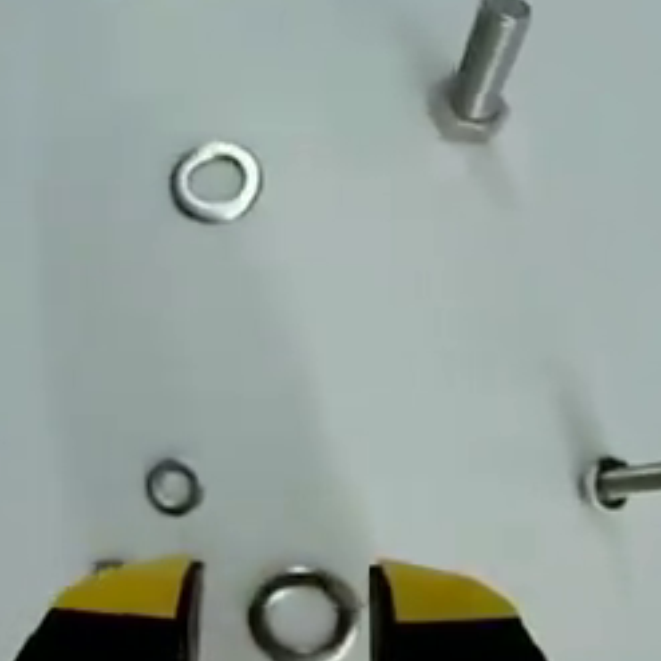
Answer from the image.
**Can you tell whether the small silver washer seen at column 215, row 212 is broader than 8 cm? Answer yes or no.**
no

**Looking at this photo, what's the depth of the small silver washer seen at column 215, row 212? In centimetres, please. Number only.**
21.0

